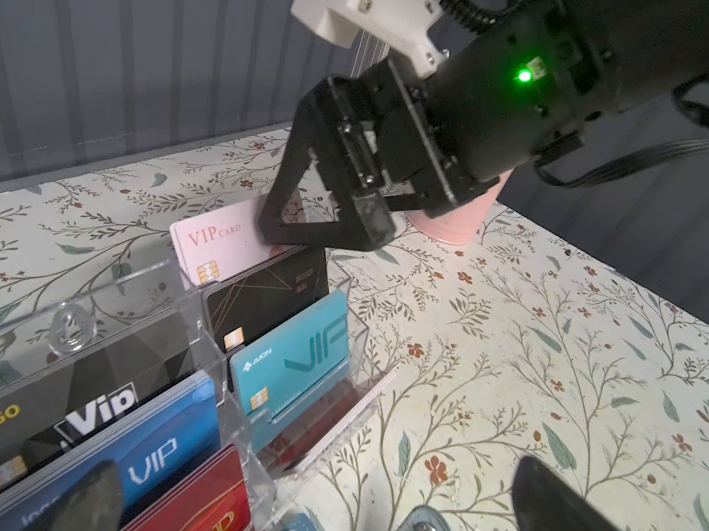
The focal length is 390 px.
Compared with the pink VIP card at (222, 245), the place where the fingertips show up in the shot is lower.
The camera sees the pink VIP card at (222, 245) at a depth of 0.212 meters.
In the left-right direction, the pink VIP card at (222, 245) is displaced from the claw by 0.047 meters left.
